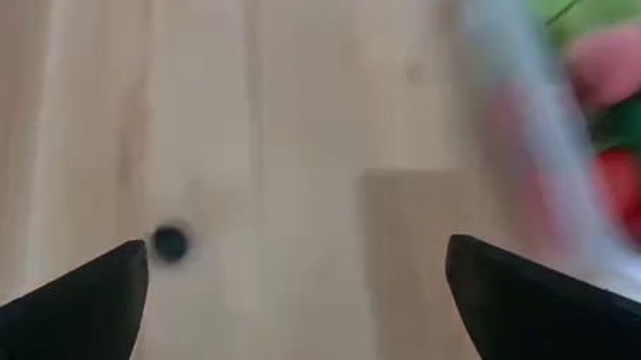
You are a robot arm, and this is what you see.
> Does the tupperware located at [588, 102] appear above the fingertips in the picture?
Yes.
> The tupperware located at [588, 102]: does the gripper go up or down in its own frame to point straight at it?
Go up.
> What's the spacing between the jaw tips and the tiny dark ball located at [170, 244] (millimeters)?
I estimate 80 mm.
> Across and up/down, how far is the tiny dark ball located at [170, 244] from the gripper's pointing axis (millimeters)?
Shift 43 mm left and 30 mm down.
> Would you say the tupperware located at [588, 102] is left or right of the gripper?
right
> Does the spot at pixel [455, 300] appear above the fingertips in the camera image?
No.
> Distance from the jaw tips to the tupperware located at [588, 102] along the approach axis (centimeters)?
Something like 9.5 cm.
